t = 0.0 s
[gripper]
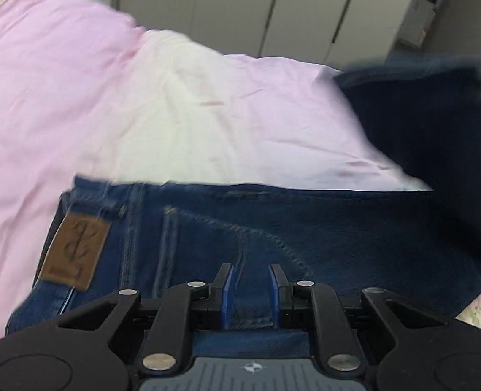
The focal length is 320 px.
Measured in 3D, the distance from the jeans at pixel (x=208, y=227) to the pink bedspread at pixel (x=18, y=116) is 11.2 inches.
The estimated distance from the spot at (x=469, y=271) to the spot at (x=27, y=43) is 30.4 inches.
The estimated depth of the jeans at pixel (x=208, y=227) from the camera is 12.2 inches.
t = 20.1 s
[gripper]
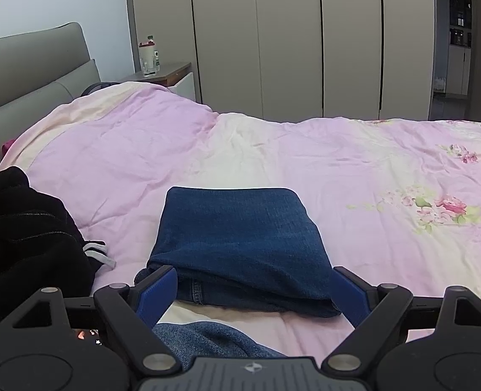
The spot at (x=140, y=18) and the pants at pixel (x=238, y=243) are 79.4 inches apart.
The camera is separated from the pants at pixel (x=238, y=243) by 18.5 inches.
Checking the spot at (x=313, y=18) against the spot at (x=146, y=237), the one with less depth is the spot at (x=146, y=237).
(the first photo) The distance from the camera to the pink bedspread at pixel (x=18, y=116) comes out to 12.5 inches.
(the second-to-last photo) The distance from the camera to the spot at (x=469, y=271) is 13.4 inches.
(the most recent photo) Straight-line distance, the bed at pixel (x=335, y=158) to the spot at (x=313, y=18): 56.1 inches.
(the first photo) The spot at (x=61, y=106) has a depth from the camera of 14.6 inches.
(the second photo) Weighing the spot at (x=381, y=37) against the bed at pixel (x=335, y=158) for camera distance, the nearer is the bed at pixel (x=335, y=158).
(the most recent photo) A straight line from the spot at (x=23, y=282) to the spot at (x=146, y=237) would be 9.4 inches long.
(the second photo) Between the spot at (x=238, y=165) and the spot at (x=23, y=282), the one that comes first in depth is the spot at (x=23, y=282).
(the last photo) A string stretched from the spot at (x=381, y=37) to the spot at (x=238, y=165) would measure 64.8 inches.
